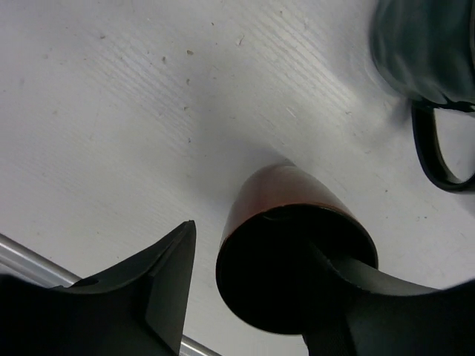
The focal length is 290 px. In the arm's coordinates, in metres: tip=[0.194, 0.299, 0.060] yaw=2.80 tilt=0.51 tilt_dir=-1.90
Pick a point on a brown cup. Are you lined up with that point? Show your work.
Brown cup: pixel (267, 194)
Spot straight below the gripper: (242, 183)
Error right in the picture ≈ 0.012 m
Error up in the picture ≈ 0.021 m, ignoring height (the point only appears below the landing spot because of the viewpoint)
Picture right, in the arm's axes = (cos(yaw), sin(yaw)) = (cos(2.80), sin(2.80)) = (-0.942, 0.335)
Picture up, in the arm's axes = (-sin(yaw), cos(yaw)) = (-0.335, -0.942)
Move = error right * picture right + error up * picture up = 0.012 * (-0.942, 0.335) + 0.021 * (-0.335, -0.942) = (-0.018, -0.016) m
New position = tip + move = (0.194, 0.299) + (-0.018, -0.016) = (0.176, 0.283) m
Length of the move = sqrt((-0.018)^2 + (-0.016)^2) = 0.024 m
Lined up (within 0.02 m)? 0.024 >= 0.02, so no
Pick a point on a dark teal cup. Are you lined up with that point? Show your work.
Dark teal cup: pixel (427, 44)
Spot straight below the gripper: (242, 183)
Error right in the picture ≈ 0.071 m
Error up in the picture ≈ 0.080 m
Picture right, in the arm's axes = (cos(yaw), sin(yaw)) = (cos(2.80), sin(2.80)) = (-0.942, 0.335)
Picture up, in the arm's axes = (-sin(yaw), cos(yaw)) = (-0.335, -0.942)
Move = error right * picture right + error up * picture up = 0.071 * (-0.942, 0.335) + 0.080 * (-0.335, -0.942) = (-0.094, -0.052) m
New position = tip + move = (0.194, 0.299) + (-0.094, -0.052) = (0.100, 0.247) m
Length of the move = sqrt((-0.094)^2 + (-0.052)^2) = 0.107 m
Lined up (within 0.02 m)? 0.107 >= 0.02, so no
